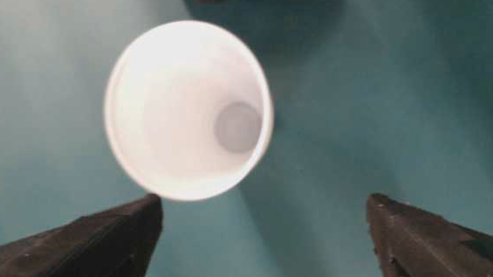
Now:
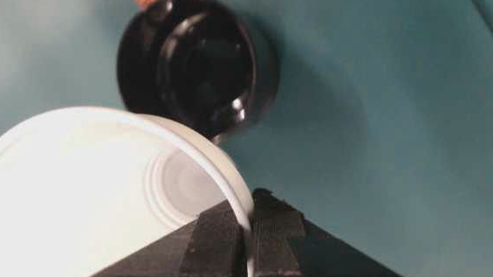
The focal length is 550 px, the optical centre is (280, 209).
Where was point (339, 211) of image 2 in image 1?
[310, 84]
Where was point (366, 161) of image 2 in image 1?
[342, 29]
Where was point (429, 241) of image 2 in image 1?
[405, 118]
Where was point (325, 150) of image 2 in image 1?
[300, 19]
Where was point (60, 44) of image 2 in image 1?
out of view
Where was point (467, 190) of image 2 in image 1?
[447, 60]
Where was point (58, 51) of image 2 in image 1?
out of view
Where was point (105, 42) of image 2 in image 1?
out of view
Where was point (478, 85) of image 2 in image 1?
out of view
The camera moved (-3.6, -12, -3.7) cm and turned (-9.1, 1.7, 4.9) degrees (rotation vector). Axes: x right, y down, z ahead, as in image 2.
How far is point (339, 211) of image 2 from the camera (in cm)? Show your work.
In image 1: (310, 84)
Lens distortion: small
Without the rotation = (310, 84) rotated by (9.1, -1.7, -4.9) degrees = (280, -13)
Disparity in y = -13 - 211 = -224 px
Pixels from centre = -13 - 209 = -222 px
Depth = (focal length * move down - pixels from centre * move ahead) / disparity = (550 * (-12) - (-222) * (-3.7)) / (-224) = (-6600 - 821.4) / (-224) = -7421.4 / (-224) = 33.1 cm
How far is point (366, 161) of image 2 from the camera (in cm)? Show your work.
In image 1: (342, 29)
Lens distortion: small
Without the rotation = (342, 29) rotated by (9.1, -1.7, -4.9) degrees = (309, -78)
Disparity in y = -78 - 161 = -239 px
Pixels from centre = -78 - 209 = -287 px
Depth = (focal length * move down - pixels from centre * move ahead) / disparity = (550 * (-12) - (-287) * (-3.7)) / (-239) = (-6600 - 1061.9) / (-239) = -7661.9 / (-239) = 32.1 cm
